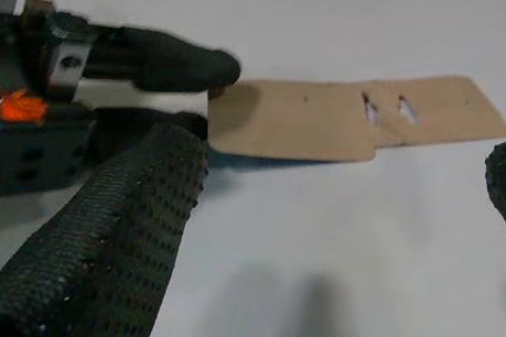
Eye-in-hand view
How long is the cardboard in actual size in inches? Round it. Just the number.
6

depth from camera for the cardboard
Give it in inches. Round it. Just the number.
9

